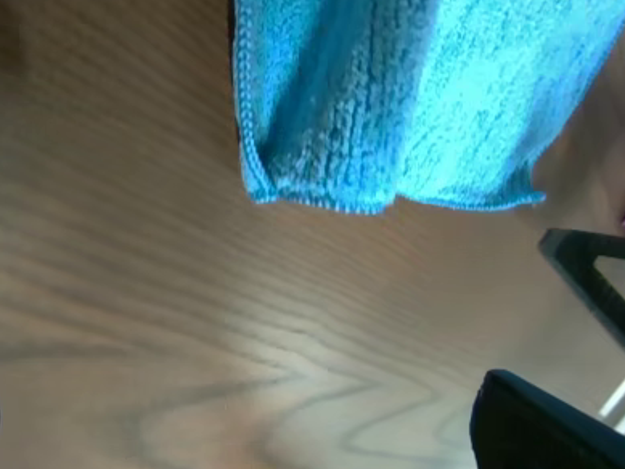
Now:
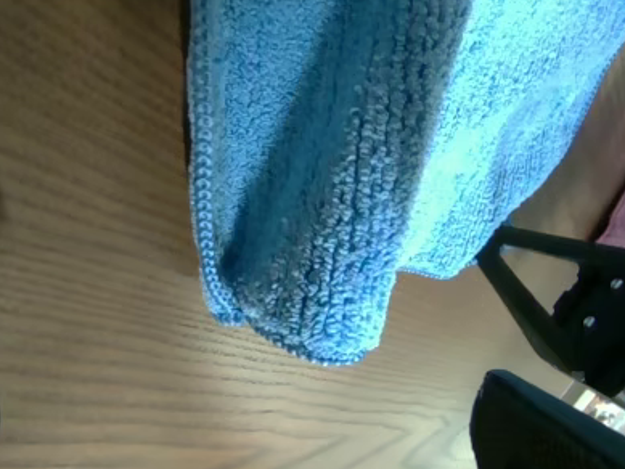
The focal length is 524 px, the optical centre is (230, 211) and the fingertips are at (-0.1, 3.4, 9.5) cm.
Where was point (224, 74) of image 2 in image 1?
out of view
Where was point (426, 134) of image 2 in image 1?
[429, 11]
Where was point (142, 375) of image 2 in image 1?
[188, 261]
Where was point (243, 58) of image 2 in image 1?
out of view
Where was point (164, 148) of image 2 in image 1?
[212, 41]
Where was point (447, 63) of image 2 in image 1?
out of view
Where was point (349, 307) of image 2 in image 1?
[366, 159]
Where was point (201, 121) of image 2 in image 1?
[242, 10]
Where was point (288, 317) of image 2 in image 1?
[315, 174]
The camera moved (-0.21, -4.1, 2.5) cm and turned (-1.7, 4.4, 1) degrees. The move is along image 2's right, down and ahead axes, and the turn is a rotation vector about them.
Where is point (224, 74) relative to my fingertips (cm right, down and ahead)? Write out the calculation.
Match in image 1: out of view, so can't triangulate
Depth ≈ 12.5 cm
Right of the camera = (x - centre x) × depth / focal length = (224 - 230) × 12.5 / 524 = -0.1 cm
Down from the camera = (y - centre y) × depth / focal length = (74 - 211) × 12.5 / 524 = -3.3 cm
From the fingertips = (right, down, depth) - fingertips = (-0.1, -3.3, 12.5) - (-0.1, 3.4, 9.5) = (0.0, -6.7, 3.0) cm
Between the fingers? no
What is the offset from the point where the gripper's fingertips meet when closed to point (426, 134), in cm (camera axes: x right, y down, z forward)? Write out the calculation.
Match in image 1: (429, 11)
Lens distortion: small
Corrected for the turn = (429, 11) rotated by (1.7, -4.4, -1) degrees = (383, -5)
Disparity in y = -5 - 134 = -139 px
Pixels from centre = -5 - 211 = -216 px
Depth = (focal length × move down - pixels from centre × move ahead) / disparity = (524 × (-4.1) - (-216) × 2.5) / (-139) = (-2148.4 - (-540)) / (-139) = -1608.4 / (-139) = 11.6 cm
Right of the camera = (x - centre x) × depth / focal length = (426 - 230) × 11.6 / 524 = 4.3 cm
Down from the camera = (y - centre y) × depth / focal length = (134 - 211) × 11.6 / 524 = -1.7 cm
From the fingertips = (right, down, depth) - fingertips = (4.3, -1.7, 11.6) - (-0.1, 3.4, 9.5) = (4.4, -5.1, 2.1) cm
Between the fingers? no
